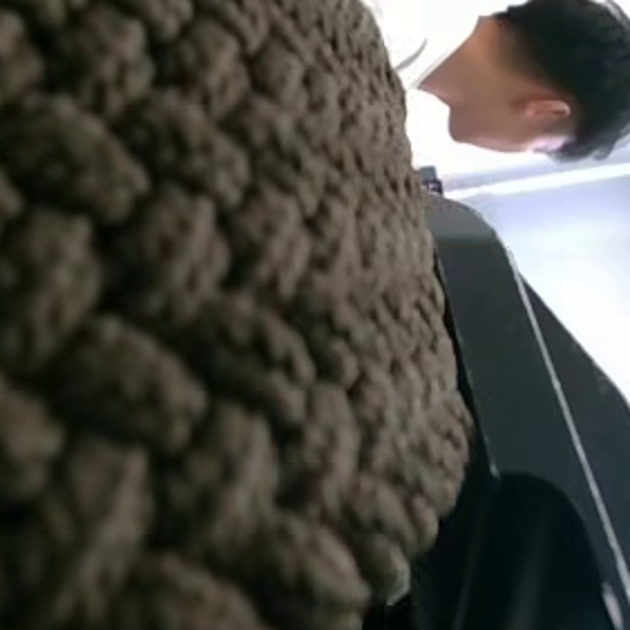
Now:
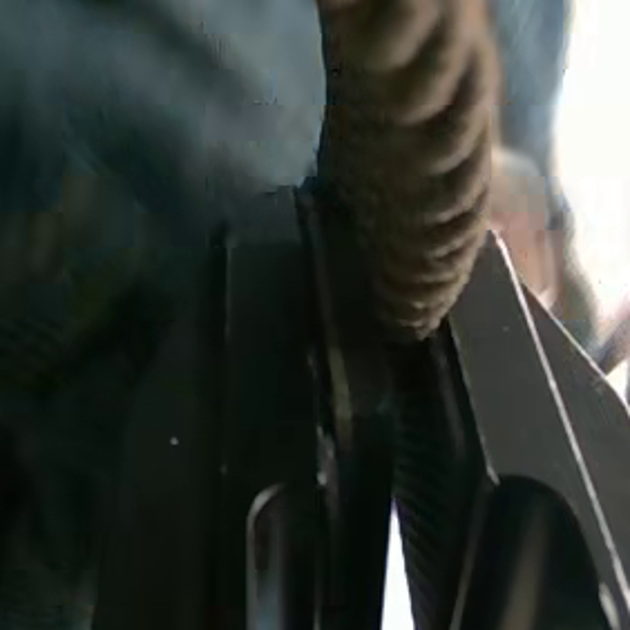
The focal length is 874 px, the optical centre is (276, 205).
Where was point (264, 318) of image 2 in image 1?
moved
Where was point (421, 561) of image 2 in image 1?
on the gripper
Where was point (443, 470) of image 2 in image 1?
on the gripper
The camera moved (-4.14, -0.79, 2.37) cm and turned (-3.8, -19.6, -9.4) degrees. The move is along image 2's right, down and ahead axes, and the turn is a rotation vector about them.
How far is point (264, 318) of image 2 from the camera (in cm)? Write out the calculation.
Match in image 1: it moved, so can't triangulate
Estimated depth ≈ 6.7 cm
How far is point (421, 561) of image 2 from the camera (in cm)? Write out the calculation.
Match in image 1: it moves with the camera, so can't triangulate
Estimated depth ≈ 6.5 cm
